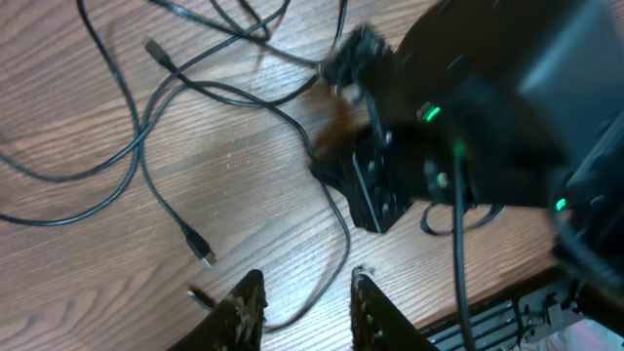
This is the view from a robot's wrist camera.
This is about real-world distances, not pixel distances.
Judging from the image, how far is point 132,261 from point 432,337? around 13.8 inches
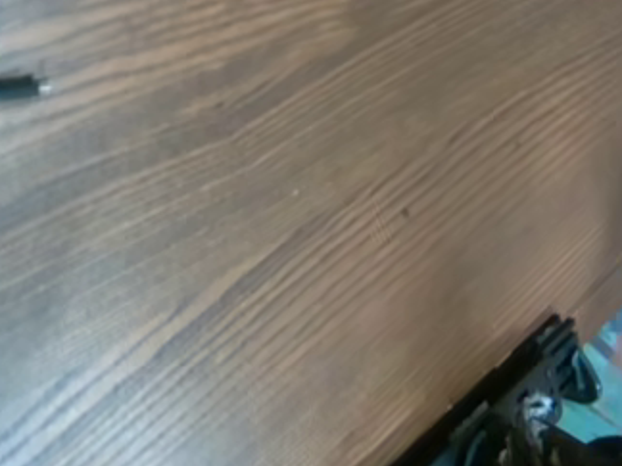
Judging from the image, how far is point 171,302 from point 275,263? around 2.8 inches
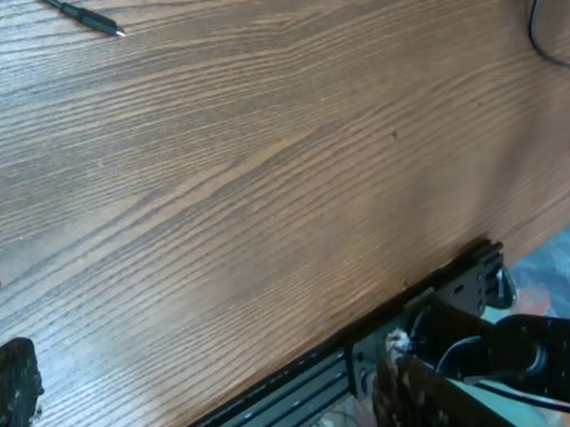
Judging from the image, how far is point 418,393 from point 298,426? around 16.1 inches
